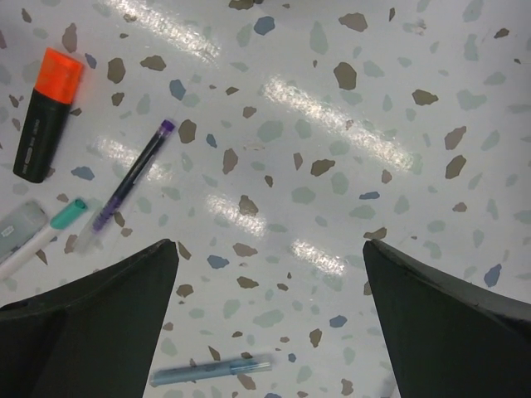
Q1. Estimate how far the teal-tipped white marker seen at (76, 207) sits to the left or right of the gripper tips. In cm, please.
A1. Something like 16 cm left.

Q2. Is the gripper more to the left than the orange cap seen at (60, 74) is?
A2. no

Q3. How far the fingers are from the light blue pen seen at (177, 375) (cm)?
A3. Estimated at 23 cm.

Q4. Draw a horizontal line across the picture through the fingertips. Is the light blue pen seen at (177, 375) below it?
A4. Yes.

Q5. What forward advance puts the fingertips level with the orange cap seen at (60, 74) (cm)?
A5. About 15 cm along the axis.

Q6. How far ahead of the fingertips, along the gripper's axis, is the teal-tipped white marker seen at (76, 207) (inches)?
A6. 4 in in the pointing direction.

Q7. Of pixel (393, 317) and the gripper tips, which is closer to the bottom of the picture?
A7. Pixel (393, 317) is closer to the bottom edge than the gripper tips.

